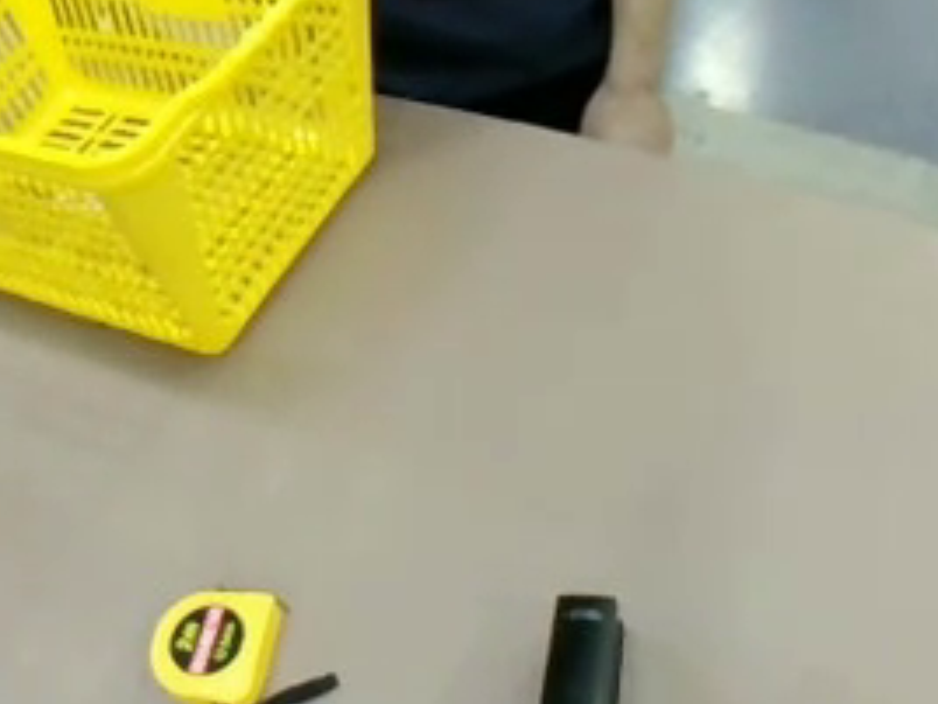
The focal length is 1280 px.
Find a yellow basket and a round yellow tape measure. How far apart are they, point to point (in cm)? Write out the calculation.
Yellow basket: at (92, 85), depth ≈ 89.2 cm
Round yellow tape measure: at (215, 639), depth ≈ 61.6 cm
Offset across the image ≈ 41.0 cm
Depth offset = 89.2 - 61.6 = 27.6 cm
Straight-line distance = √(offset across the image² + depth offset²) = √(41.0² + 27.6²) = 49.4 cm
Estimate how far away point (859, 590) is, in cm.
58.6
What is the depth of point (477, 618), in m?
0.616
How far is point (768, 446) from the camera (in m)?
0.636
